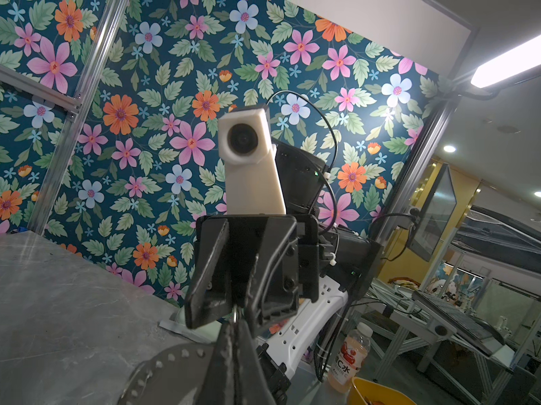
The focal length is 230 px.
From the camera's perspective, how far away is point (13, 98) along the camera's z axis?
0.46m

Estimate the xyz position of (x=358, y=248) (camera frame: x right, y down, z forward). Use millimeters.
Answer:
(163, 83, 461)

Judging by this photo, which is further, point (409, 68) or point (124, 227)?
point (409, 68)

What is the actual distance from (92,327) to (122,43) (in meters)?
0.77

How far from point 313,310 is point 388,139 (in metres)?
0.55

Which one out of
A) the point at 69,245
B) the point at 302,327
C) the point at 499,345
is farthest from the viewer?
the point at 69,245

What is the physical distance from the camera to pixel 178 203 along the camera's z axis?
27.94 inches

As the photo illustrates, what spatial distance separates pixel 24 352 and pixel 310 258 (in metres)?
0.52

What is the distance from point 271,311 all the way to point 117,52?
0.87 metres

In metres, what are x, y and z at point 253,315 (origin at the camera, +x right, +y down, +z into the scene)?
(-0.009, 0.051, 0.109)

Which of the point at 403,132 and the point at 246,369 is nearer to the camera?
the point at 246,369

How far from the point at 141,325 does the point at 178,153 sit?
0.47 metres

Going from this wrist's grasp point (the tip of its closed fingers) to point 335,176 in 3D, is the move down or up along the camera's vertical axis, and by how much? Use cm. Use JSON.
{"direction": "up", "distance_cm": 12.7}

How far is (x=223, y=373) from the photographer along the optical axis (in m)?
0.07

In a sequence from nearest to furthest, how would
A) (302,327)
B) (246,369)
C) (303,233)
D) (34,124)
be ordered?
1. (246,369)
2. (303,233)
3. (302,327)
4. (34,124)

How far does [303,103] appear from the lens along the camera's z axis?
0.72 meters

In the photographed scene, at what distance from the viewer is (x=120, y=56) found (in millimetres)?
659

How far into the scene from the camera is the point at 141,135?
0.68 metres

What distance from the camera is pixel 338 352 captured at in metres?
0.73

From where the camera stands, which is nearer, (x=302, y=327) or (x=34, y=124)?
(x=302, y=327)

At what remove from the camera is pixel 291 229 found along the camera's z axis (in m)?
0.17

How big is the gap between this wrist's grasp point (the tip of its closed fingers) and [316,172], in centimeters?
19.8

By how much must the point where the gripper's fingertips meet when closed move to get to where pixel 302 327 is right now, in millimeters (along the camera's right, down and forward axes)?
(73, 176, 360)

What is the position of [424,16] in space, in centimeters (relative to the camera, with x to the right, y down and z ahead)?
(48.1, -55.5, 81.5)

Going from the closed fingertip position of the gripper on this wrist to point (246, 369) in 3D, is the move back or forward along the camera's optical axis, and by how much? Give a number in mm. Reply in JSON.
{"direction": "back", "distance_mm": 25}

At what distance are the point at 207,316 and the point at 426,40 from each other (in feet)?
3.37

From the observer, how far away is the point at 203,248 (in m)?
0.16
